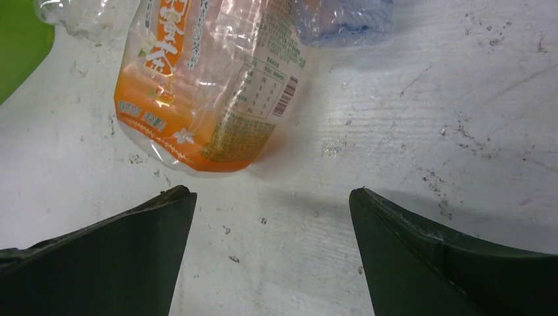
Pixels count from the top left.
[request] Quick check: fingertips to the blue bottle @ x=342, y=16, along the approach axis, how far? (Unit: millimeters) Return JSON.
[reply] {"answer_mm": 62}
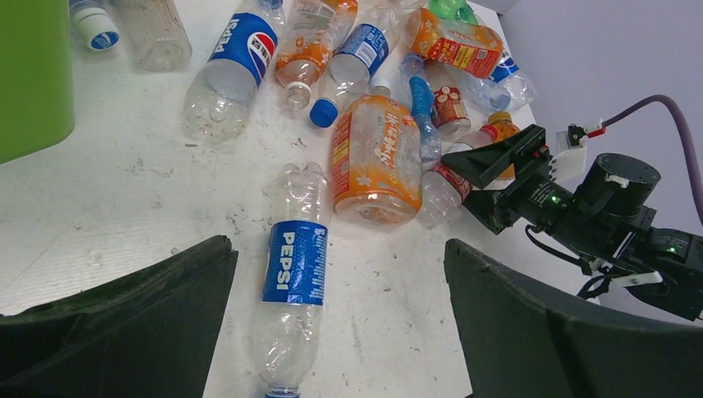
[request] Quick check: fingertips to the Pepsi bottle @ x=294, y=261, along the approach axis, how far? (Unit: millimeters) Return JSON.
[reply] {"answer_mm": 85}
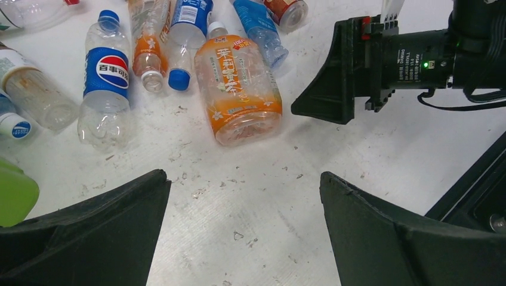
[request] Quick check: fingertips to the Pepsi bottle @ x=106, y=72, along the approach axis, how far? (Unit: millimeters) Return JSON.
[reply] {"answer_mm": 219}
